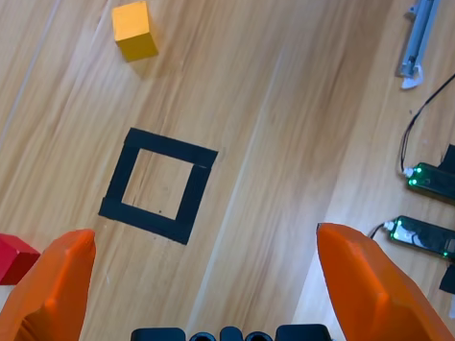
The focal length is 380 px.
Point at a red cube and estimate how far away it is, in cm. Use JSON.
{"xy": [5, 259], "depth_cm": 37.6}
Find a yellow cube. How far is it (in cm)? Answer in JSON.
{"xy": [132, 24], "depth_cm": 39.0}
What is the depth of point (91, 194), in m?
0.412
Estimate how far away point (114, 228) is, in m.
0.400
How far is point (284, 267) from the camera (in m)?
0.357
